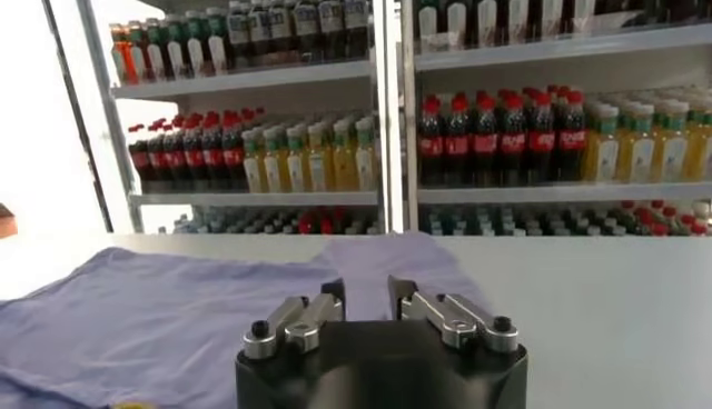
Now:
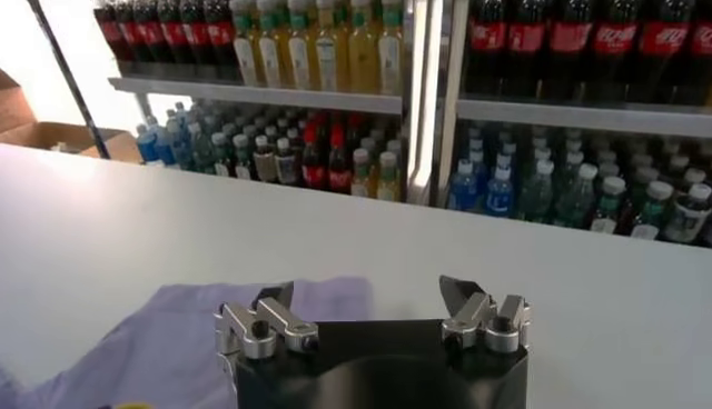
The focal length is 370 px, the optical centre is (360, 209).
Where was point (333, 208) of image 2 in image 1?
[350, 242]
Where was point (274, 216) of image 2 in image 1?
[314, 249]
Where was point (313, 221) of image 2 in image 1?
[340, 249]
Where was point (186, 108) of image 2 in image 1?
[189, 218]
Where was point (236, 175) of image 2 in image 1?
hidden
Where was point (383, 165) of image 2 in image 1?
hidden
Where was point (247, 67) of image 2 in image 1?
[253, 179]
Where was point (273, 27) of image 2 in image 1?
[275, 149]
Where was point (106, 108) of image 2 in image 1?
[98, 229]
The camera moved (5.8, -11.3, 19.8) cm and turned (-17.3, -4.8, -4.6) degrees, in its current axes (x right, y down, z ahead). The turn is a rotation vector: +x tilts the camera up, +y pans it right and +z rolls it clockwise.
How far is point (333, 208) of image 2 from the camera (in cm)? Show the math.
In image 1: (350, 242)
Lens distortion: small
With the camera's turn undone = (350, 242) rotated by (17.3, 4.8, 4.6) degrees = (383, 129)
Parallax in y = 129 - 208 = -79 px
Pixels from centre = 129 - 209 = -80 px
Depth = (focal length * move down - pixels from centre * move ahead) / parallax = (370 * (-11.3) - (-80) * 19.8) / (-79) = (-4181 - (-1584)) / (-79) = -2597 / (-79) = 32.9 cm
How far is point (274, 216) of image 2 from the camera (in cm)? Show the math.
In image 1: (314, 249)
Lens distortion: small
With the camera's turn undone = (314, 249) rotated by (17.3, 4.8, 4.6) degrees = (346, 134)
Parallax in y = 134 - 216 = -82 px
Pixels from centre = 134 - 209 = -75 px
Depth = (focal length * move down - pixels from centre * move ahead) / parallax = (370 * (-11.3) - (-75) * 19.8) / (-82) = (-4181 - (-1485)) / (-82) = -2696 / (-82) = 32.9 cm
